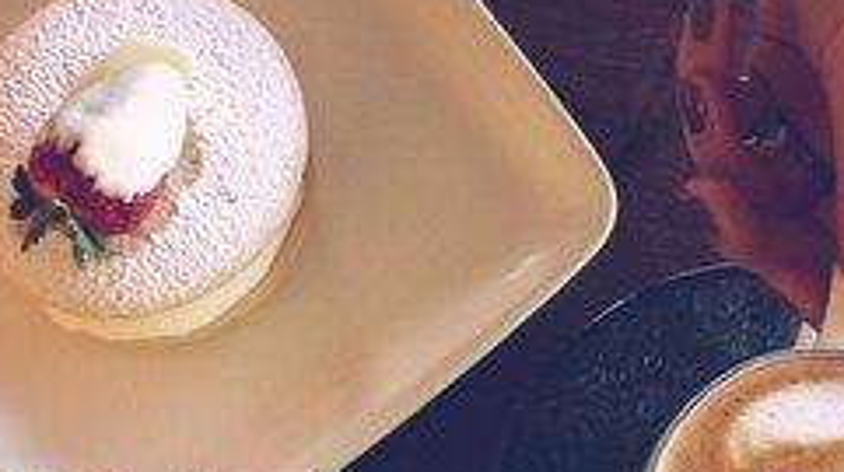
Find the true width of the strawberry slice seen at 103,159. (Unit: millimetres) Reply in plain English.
The real width of the strawberry slice seen at 103,159 is roughly 35 mm.
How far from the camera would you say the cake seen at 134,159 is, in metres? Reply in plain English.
The estimated depth of the cake seen at 134,159 from the camera is 0.58 m.
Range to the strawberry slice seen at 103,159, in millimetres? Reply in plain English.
From the lens, the strawberry slice seen at 103,159 is about 574 mm away.
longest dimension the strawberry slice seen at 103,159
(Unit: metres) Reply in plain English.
At full length, the strawberry slice seen at 103,159 measures close to 0.06 m.
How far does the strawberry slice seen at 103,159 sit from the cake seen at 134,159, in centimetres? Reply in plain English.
The 3D distance between the cake seen at 134,159 and the strawberry slice seen at 103,159 comes to 1 cm.
